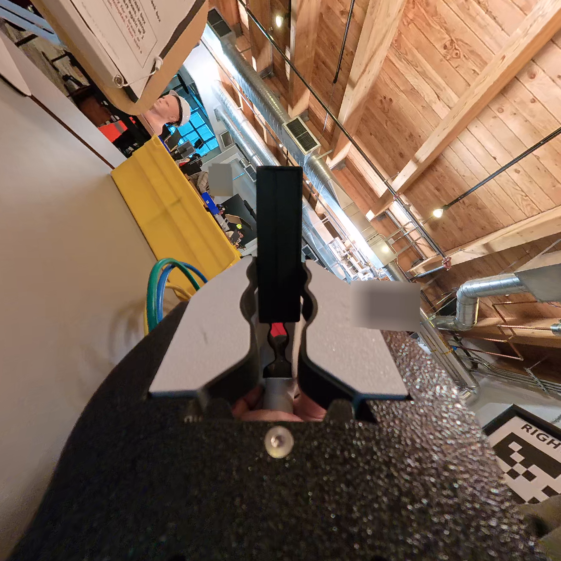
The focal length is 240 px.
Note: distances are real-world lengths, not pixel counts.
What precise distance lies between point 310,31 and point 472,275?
4.16 m

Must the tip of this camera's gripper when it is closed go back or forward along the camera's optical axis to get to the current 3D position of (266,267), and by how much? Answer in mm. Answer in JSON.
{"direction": "back", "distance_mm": 18}

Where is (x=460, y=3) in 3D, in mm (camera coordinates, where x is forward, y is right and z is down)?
(1922, 1468, -2258)

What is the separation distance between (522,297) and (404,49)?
3.17 meters

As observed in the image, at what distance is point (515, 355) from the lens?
10.863 feet

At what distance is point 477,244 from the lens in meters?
2.68

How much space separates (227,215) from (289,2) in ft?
10.46

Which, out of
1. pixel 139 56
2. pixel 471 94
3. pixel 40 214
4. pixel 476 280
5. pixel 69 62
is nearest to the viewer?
pixel 40 214

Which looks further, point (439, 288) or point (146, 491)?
point (439, 288)

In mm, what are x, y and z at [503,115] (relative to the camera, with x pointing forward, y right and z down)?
(2109, 1993, -1480)

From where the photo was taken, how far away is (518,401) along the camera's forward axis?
2.92 meters

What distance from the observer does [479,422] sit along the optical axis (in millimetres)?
2993

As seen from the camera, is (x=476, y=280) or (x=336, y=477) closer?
(x=336, y=477)

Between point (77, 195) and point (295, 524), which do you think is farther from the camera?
point (77, 195)

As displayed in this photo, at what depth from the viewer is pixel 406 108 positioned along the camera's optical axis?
2.86 m

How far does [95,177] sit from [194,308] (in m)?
0.37

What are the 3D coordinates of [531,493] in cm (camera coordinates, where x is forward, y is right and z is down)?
(49.2, 52.5, 44.5)

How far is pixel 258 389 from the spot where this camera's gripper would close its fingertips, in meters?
0.12

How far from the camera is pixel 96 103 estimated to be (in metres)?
3.38

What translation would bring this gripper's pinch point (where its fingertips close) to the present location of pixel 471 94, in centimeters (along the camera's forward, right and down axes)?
(176.1, 154.3, -149.2)

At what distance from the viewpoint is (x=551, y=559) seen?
7.82 inches

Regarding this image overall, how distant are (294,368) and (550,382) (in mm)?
3911

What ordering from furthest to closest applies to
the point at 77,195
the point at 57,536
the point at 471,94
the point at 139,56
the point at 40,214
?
the point at 471,94 > the point at 139,56 > the point at 77,195 > the point at 40,214 > the point at 57,536

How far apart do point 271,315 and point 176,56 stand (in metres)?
0.46

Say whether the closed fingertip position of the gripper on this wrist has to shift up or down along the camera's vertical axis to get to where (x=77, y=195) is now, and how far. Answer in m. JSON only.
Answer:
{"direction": "up", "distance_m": 0.081}

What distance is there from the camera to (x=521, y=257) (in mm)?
2699

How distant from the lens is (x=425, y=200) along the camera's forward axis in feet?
11.21
